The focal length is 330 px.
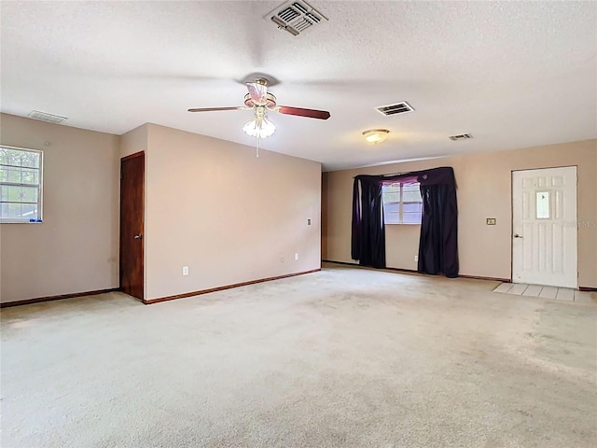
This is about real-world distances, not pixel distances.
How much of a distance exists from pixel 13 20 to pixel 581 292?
7007mm

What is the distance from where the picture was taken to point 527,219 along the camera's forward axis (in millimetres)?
5531

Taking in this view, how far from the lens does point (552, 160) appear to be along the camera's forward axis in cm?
526

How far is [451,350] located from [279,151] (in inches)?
170

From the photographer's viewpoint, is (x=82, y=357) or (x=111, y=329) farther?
(x=111, y=329)

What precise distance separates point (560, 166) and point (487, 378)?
456 centimetres

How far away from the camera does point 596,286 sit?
4.94m

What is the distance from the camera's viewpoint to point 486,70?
263 centimetres

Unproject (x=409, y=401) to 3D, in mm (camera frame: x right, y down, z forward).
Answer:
(660, 1060, 1957)

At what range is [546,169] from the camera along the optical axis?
210 inches

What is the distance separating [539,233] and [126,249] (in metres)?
6.50

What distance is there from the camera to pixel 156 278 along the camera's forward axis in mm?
4266

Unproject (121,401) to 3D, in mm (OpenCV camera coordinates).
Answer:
(-1047, 1053, 1942)

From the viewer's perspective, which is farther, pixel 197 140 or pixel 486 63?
pixel 197 140

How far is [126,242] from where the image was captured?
473 cm

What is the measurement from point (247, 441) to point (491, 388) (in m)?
1.57

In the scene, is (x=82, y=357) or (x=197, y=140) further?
(x=197, y=140)

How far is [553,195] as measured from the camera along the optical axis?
528 cm

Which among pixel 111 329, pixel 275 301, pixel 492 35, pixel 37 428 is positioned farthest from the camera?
pixel 275 301

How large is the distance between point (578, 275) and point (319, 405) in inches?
207

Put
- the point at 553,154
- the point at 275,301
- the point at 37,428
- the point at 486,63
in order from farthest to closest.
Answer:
the point at 553,154 → the point at 275,301 → the point at 486,63 → the point at 37,428

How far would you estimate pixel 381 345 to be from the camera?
9.23 feet

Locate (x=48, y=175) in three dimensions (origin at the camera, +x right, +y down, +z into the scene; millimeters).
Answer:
(-3255, -636, 4262)
